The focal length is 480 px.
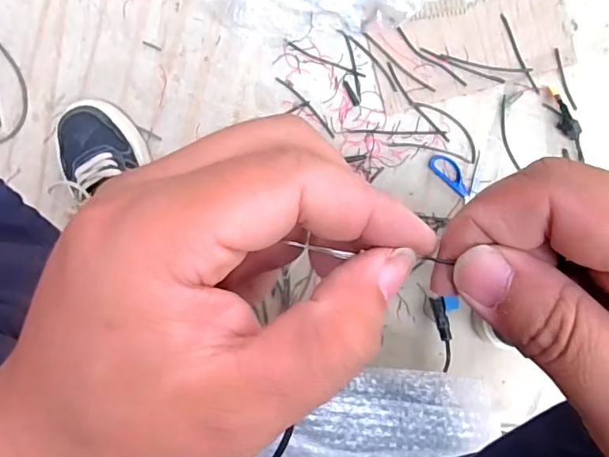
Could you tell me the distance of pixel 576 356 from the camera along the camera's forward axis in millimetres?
111

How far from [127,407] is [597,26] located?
79.9 centimetres

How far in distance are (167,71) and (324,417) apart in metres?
0.484

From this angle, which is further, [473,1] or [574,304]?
[473,1]

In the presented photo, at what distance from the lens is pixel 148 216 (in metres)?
0.105

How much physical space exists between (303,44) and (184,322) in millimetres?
619

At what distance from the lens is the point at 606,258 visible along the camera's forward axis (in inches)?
4.21

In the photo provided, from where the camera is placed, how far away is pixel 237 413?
4.44 inches

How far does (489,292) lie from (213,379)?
0.235ft

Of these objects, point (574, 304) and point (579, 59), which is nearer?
point (574, 304)

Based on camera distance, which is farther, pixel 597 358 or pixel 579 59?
pixel 579 59

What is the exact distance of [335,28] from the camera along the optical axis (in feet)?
2.132

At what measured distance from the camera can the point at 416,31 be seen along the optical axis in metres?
0.655

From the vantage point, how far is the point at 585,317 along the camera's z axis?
0.366ft

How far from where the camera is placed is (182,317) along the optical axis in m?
0.108

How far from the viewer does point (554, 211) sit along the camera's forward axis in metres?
0.111

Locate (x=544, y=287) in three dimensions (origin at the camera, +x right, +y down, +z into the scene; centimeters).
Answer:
(6.1, 1.5, 11.7)

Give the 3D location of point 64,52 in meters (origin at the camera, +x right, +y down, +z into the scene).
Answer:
(-0.317, -0.236, 0.666)

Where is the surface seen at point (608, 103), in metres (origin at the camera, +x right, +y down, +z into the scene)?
(0.461, -0.189, 0.672)

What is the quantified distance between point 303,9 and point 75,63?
0.314 metres
